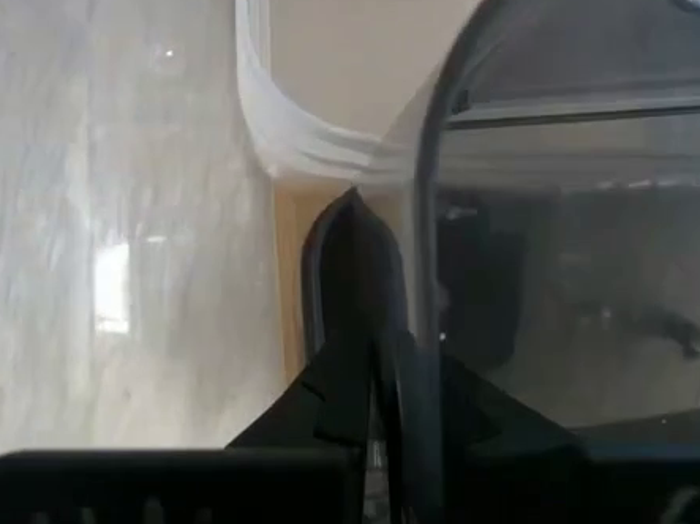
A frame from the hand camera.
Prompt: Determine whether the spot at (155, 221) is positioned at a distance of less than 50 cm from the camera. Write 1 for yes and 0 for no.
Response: 1

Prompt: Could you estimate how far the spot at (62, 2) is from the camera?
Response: 25.3 cm

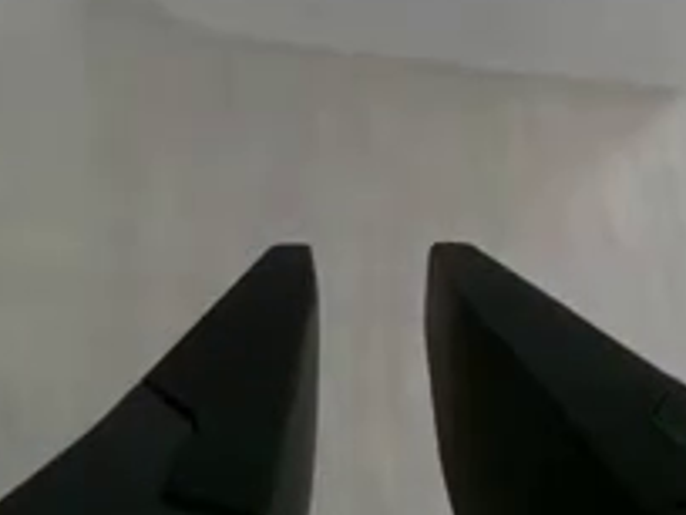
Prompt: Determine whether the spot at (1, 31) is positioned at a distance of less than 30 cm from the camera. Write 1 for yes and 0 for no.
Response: 1

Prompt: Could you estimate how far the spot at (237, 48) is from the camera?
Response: 18.0 cm

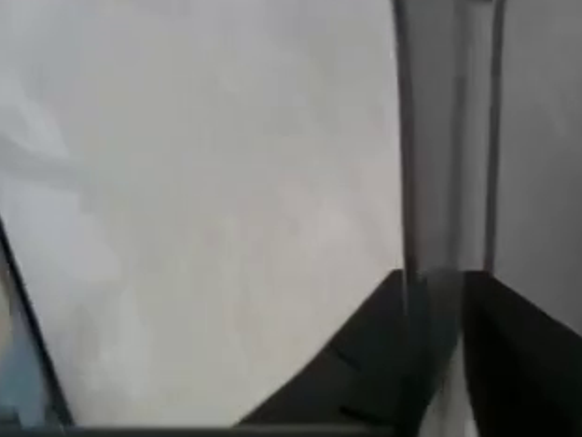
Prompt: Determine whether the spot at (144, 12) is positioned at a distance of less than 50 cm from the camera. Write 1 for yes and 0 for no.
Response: 1

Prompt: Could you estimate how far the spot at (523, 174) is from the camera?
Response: 15.3 cm

